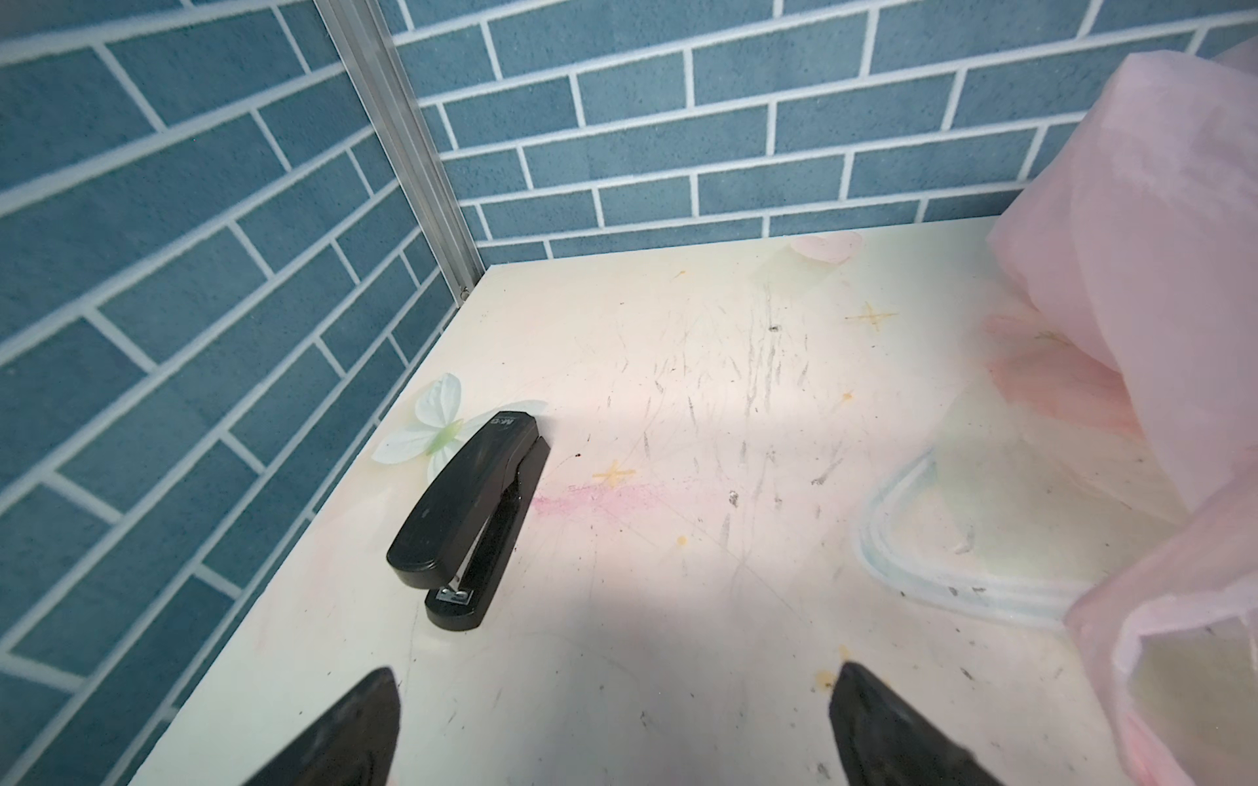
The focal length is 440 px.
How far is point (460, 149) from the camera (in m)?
0.422
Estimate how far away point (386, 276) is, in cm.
39.9
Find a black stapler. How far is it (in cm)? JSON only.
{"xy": [452, 547], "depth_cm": 18.4}
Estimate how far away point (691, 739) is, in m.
0.161
